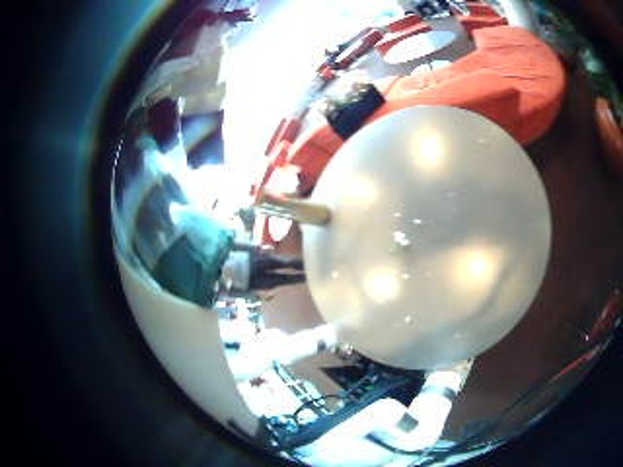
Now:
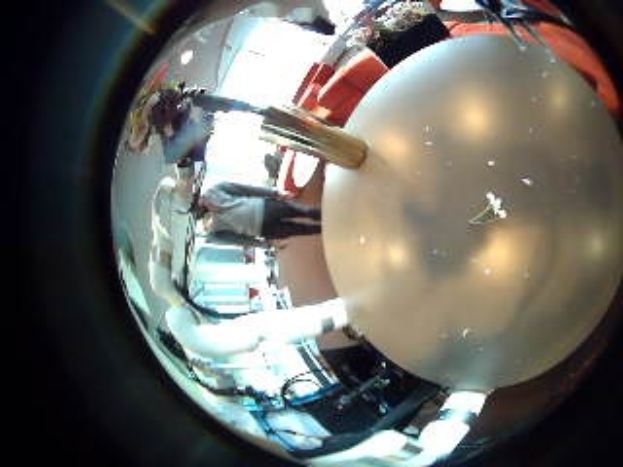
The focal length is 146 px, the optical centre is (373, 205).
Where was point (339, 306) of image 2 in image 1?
[328, 330]
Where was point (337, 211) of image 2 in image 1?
[316, 258]
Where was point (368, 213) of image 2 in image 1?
[337, 256]
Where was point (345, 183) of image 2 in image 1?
[318, 238]
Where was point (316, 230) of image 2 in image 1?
[299, 279]
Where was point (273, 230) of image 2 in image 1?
[259, 282]
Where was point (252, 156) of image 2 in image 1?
[226, 210]
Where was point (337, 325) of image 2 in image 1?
[329, 345]
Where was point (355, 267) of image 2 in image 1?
[334, 295]
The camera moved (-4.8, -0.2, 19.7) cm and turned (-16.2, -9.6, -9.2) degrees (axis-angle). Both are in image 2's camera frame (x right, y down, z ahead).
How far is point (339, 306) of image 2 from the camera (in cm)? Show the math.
In image 1: (328, 330)
Lens distortion: too large to triangulate
Depth ≈ 39.7 cm
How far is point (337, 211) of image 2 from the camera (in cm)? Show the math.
In image 1: (316, 258)
Lens distortion: small
Corrected for the turn = (316, 258) rotated by (16.2, 9.6, 9.2) degrees = (341, 206)
Shift in y = 206 - 211 = -5 px, too small to triangulate
Depth ≈ 46.7 cm
